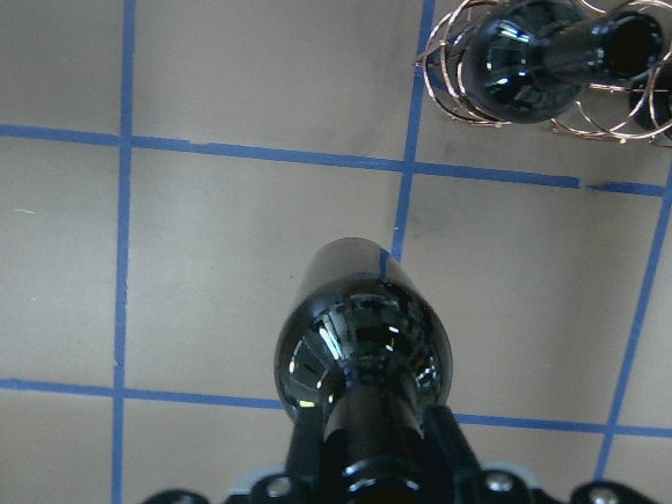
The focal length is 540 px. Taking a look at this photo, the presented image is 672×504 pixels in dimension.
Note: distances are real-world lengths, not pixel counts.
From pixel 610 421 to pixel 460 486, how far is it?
1.657 ft

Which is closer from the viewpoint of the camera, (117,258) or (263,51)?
(263,51)

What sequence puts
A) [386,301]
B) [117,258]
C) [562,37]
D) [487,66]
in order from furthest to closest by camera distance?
1. [117,258]
2. [487,66]
3. [562,37]
4. [386,301]

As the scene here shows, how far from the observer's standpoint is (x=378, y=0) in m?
0.433

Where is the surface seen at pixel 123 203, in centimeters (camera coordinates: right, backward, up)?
(-18.7, -47.1, 4.3)

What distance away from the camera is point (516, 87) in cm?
28.5

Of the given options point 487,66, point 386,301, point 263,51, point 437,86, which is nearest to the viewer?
point 386,301

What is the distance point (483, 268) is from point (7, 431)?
0.485m

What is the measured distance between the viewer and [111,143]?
1.501 ft

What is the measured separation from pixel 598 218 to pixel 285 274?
0.288 metres

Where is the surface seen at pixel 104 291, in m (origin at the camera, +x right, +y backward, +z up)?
(-0.211, -0.491, -0.036)

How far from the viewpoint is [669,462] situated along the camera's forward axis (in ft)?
1.799

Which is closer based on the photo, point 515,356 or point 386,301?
point 386,301

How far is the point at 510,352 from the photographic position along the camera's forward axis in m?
0.514

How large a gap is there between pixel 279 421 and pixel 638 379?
0.353 metres

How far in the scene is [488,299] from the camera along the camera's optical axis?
500 mm

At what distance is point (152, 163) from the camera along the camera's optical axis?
462 millimetres

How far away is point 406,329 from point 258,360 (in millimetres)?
336

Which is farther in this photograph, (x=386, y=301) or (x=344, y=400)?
(x=386, y=301)

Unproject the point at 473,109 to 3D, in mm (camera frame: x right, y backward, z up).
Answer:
(90, -350, 94)

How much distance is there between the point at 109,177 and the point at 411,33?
0.940ft

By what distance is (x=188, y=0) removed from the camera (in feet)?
1.411

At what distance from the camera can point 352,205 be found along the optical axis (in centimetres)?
47.5
